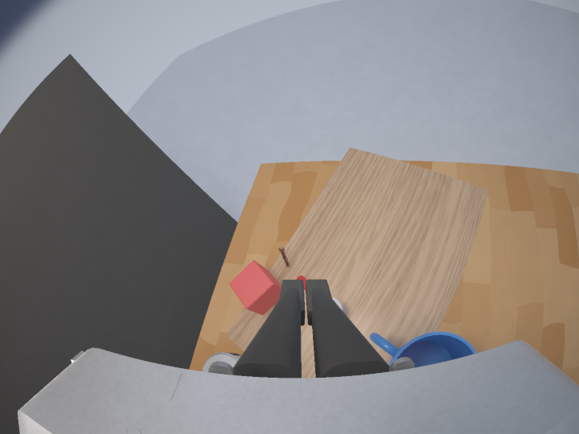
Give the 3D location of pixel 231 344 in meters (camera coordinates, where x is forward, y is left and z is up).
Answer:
(0.380, 0.094, -0.206)

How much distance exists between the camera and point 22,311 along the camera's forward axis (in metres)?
0.30

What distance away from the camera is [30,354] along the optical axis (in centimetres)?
29.3

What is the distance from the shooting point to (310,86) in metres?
1.94

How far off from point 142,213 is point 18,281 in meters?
0.36

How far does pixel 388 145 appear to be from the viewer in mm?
1353

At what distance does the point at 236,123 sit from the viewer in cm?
204.2

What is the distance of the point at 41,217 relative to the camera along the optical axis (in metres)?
0.35

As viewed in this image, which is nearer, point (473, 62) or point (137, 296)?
point (137, 296)

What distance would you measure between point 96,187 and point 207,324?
15.40 inches

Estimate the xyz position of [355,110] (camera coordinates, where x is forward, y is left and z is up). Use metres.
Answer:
(1.592, -0.440, 0.707)

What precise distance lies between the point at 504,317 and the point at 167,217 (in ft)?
2.53

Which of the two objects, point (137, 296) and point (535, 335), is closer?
point (535, 335)

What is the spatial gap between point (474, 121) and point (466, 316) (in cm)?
144.8

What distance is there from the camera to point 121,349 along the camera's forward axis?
0.52 metres

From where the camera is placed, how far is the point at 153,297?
629mm

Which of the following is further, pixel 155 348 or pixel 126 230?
pixel 155 348

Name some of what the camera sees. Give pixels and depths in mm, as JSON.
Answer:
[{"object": "bolt", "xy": [284, 255], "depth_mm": 418}, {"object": "cube", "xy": [256, 288], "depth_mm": 354}]
